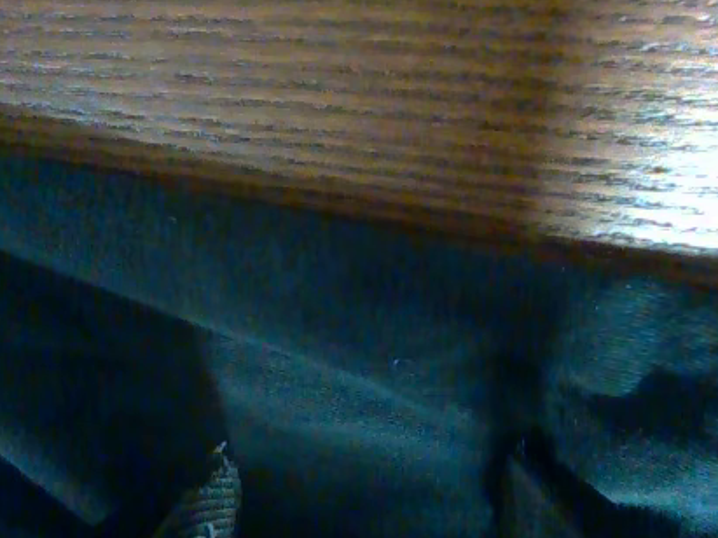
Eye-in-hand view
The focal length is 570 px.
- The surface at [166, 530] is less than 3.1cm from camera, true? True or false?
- False
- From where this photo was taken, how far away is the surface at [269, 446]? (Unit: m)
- 0.102m
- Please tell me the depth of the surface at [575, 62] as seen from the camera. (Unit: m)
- 0.065m
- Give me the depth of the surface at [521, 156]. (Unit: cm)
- 7.1cm
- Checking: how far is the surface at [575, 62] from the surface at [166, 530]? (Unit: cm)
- 7.4cm
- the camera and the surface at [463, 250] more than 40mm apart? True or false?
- True
